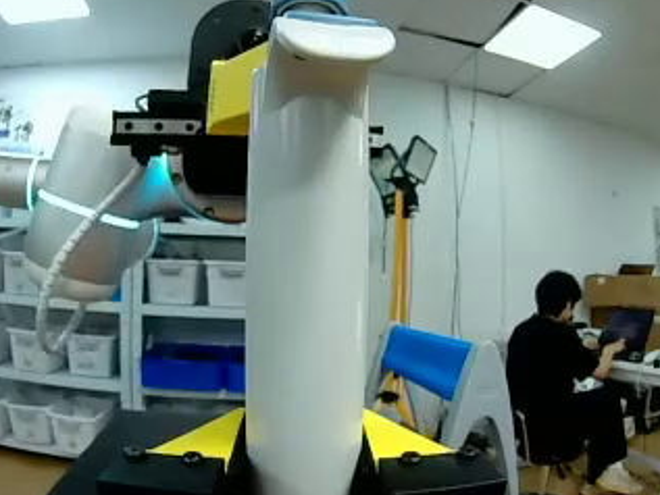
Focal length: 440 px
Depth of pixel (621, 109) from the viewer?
About 3144 millimeters from the camera.
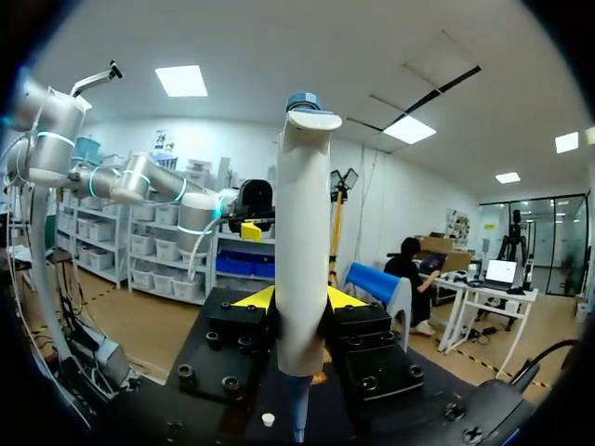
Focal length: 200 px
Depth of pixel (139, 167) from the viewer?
About 482 millimeters from the camera.
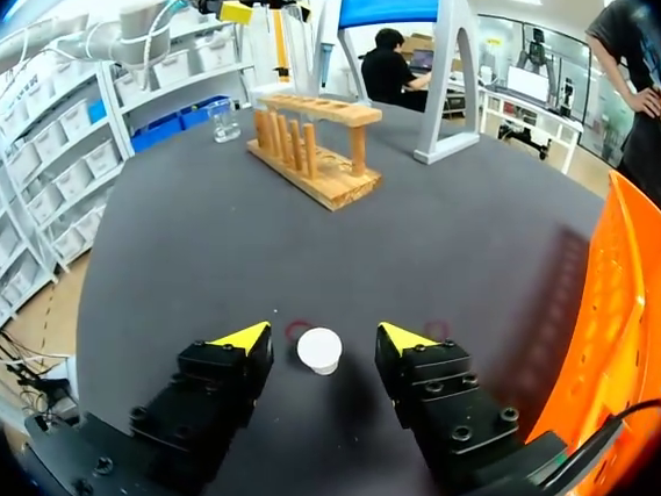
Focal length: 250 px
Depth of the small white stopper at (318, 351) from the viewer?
About 112 millimeters from the camera.
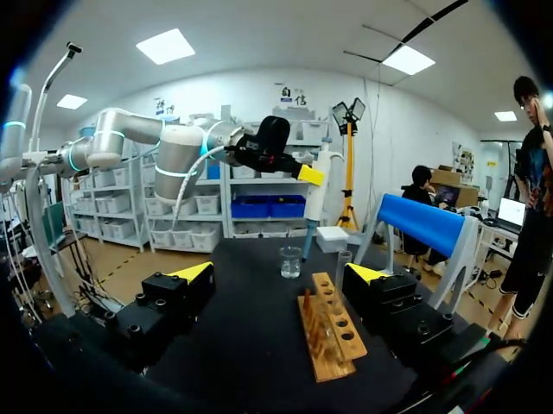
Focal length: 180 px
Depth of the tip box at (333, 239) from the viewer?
About 668 millimeters from the camera.
